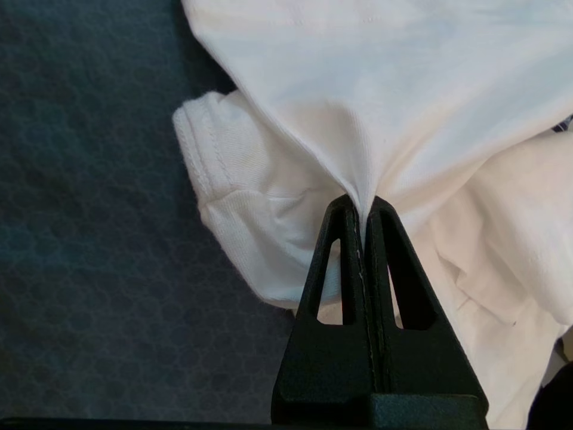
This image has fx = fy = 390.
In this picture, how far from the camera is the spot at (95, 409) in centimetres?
About 14 cm.

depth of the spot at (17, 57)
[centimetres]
About 13 cm.

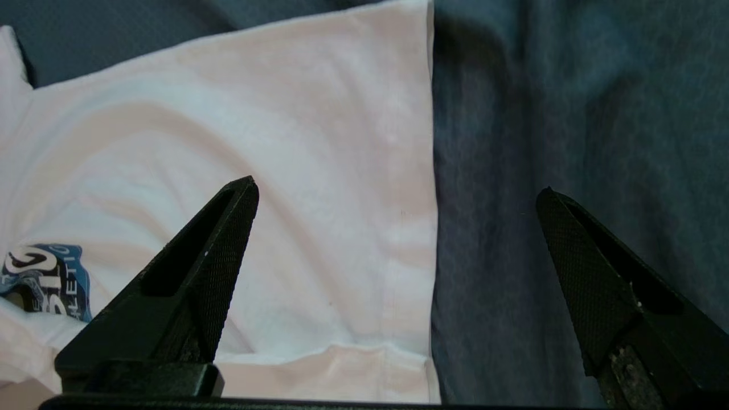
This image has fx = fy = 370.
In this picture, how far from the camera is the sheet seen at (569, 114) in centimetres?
About 14 cm.

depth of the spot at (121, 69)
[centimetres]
About 29 cm.

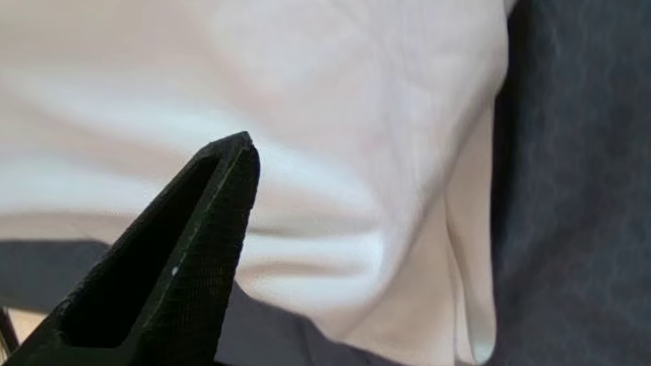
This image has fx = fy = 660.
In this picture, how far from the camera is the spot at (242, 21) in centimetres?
About 18 cm.

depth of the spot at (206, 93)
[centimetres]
About 20 cm.

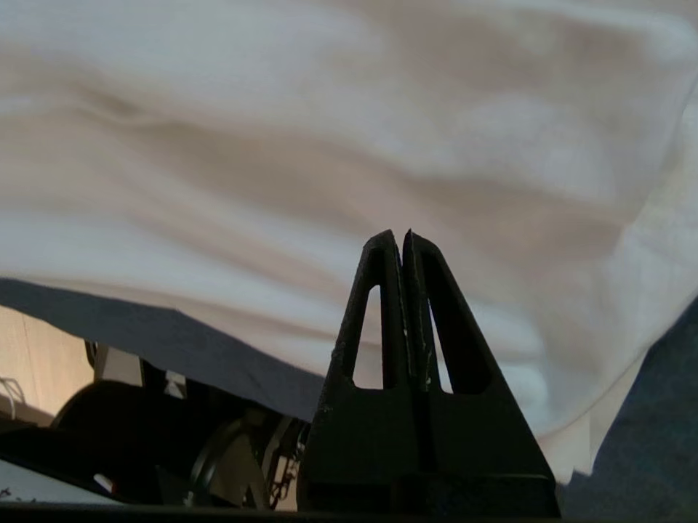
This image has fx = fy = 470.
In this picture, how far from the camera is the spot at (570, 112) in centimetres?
About 11 cm.

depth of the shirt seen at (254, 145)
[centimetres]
About 14 cm.

